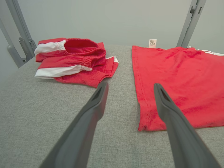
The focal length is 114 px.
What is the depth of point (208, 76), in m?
0.287
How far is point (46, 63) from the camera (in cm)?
23.8
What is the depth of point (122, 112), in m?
0.200
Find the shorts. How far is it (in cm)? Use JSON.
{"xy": [73, 61], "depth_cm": 22.6}
